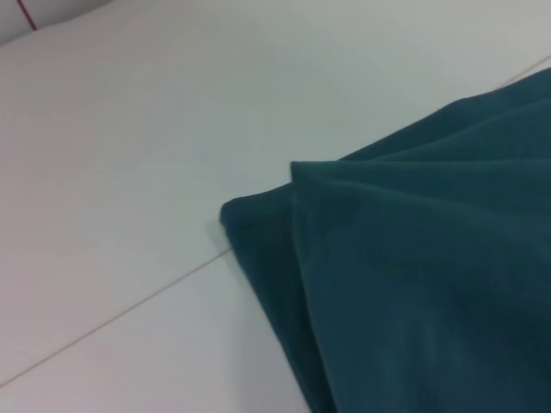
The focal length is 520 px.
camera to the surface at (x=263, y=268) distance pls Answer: Seen from the camera, the surface at (x=263, y=268) lies at a depth of 29 cm.
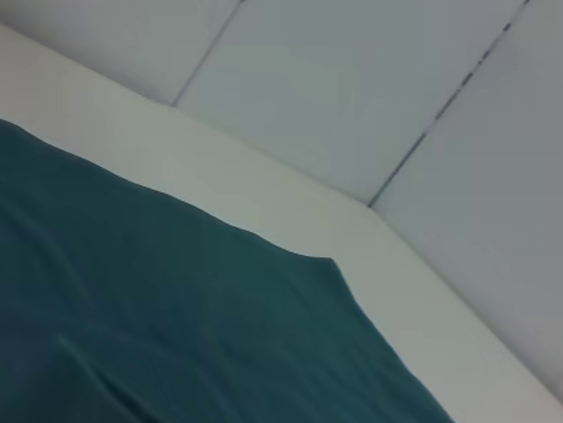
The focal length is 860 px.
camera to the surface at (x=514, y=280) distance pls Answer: Seen from the camera, the surface at (x=514, y=280) lies at a depth of 108 cm.
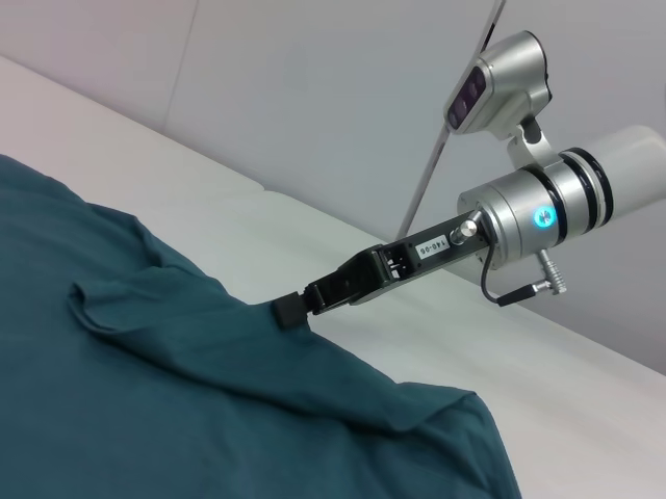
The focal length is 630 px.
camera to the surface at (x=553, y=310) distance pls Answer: Seen from the camera, the surface at (x=553, y=310) lies at a depth of 74 cm.
